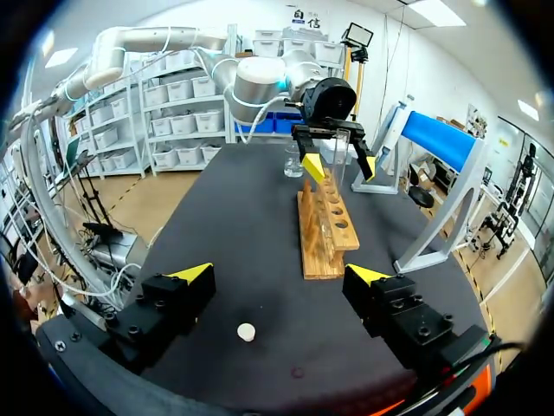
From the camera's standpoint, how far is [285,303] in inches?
9.28

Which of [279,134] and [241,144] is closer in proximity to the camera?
[241,144]

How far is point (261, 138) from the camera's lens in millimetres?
2184

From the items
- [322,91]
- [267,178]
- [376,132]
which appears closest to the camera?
[322,91]

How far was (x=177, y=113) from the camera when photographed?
2056 mm

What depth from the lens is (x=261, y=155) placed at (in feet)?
2.272

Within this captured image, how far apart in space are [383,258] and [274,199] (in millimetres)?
285

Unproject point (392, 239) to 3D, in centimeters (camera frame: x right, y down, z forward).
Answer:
(24.8, 8.3, 34.5)

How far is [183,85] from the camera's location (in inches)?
59.55

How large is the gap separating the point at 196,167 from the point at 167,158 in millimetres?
420

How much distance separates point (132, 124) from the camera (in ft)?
5.279

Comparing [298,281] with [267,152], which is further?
[267,152]

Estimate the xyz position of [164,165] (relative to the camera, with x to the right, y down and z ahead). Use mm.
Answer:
(-1522, -473, 2008)

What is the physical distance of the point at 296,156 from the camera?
0.509 metres

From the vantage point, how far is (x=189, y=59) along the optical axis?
1363 mm

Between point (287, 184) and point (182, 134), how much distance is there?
75.69 inches

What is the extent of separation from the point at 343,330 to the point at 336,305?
0.043 meters

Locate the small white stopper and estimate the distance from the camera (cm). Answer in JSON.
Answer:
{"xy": [248, 331], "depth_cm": 17.6}
